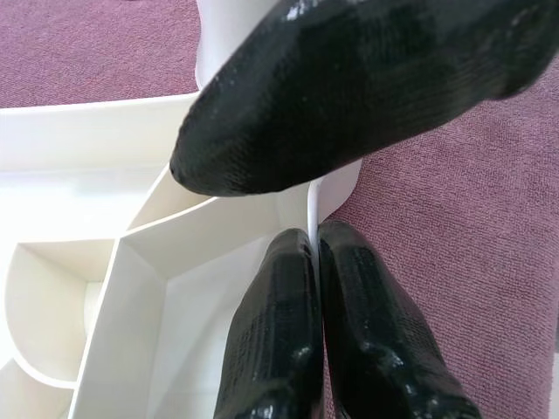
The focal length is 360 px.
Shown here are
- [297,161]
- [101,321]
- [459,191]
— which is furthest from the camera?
[459,191]

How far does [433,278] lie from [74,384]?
137 millimetres

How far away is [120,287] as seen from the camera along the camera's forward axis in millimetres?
127

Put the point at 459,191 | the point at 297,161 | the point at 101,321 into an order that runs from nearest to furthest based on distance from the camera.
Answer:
the point at 297,161 → the point at 101,321 → the point at 459,191

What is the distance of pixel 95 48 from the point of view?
0.245 m

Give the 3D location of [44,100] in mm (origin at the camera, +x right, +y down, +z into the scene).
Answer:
(-156, -67, 231)

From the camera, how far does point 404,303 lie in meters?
0.064

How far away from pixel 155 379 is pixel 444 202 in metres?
0.145

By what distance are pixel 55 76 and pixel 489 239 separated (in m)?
0.278

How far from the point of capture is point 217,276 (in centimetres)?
15.0

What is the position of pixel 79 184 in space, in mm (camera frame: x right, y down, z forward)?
(-108, -11, 188)

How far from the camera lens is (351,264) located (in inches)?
2.72

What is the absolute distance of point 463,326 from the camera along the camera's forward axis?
142 millimetres

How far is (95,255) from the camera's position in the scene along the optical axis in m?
0.141

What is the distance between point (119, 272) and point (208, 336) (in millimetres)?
43

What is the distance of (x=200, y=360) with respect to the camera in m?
0.138

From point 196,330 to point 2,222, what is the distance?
0.125 meters

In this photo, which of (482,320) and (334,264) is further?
(482,320)

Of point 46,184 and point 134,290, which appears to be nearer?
point 134,290

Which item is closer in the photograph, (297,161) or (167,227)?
(297,161)

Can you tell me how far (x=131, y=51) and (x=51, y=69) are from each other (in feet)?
0.190

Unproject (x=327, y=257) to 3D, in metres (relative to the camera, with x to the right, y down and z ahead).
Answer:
(0.009, 0.011, 0.075)

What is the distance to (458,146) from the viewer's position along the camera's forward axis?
18.0cm
